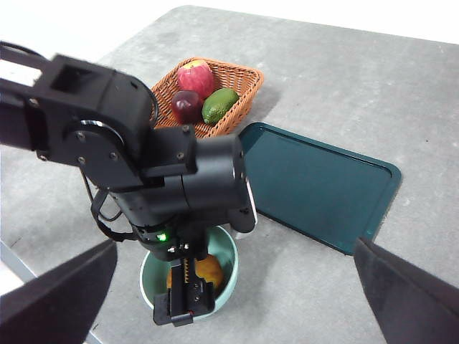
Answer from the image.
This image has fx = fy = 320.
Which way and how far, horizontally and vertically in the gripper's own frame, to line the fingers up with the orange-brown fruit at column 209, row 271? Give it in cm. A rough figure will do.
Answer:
3 cm to the left / 18 cm down.
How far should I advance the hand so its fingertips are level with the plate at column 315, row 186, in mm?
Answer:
About 337 mm.
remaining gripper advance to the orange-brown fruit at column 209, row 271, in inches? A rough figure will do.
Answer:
About 8 in.
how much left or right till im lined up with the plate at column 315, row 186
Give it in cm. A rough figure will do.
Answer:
12 cm to the right.
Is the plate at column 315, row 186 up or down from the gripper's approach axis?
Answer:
Down.
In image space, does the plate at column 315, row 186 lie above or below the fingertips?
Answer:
Above.
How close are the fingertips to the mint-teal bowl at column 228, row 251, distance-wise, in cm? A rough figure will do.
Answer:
About 29 cm.
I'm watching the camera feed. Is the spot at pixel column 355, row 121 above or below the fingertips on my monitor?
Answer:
Above.
